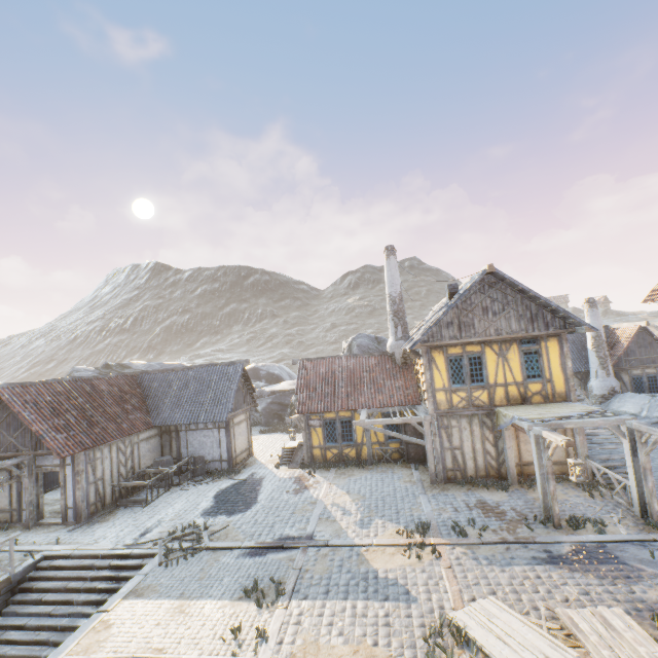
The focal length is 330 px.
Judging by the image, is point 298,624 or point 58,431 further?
point 58,431

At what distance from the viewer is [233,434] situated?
18.8m

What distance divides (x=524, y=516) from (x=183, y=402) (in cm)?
1700

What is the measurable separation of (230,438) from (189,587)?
956cm

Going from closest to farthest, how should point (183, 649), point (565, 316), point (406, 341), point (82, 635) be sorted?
point (183, 649) < point (82, 635) < point (565, 316) < point (406, 341)

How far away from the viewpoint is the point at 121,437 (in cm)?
1588

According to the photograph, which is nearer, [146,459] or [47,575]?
[47,575]

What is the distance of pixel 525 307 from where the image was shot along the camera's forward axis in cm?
1375

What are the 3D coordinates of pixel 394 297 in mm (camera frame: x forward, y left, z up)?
(19578, -3885, 1866)

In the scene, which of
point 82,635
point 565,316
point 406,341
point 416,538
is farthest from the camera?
point 406,341

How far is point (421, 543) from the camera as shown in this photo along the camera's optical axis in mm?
9672

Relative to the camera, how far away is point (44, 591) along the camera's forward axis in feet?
34.5

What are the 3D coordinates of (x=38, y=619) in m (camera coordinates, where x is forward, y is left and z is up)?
(9.84, 8.69, -8.69)

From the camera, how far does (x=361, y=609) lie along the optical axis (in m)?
7.66

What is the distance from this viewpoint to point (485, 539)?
9766 millimetres

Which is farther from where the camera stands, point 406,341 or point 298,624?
point 406,341

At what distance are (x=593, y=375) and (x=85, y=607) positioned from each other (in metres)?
29.2

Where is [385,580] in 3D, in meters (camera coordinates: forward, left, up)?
(8.53, -1.45, -6.52)

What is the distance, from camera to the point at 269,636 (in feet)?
23.4

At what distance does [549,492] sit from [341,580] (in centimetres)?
682

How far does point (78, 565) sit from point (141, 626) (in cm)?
503

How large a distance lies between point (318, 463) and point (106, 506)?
987 centimetres

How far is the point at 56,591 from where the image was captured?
412 inches
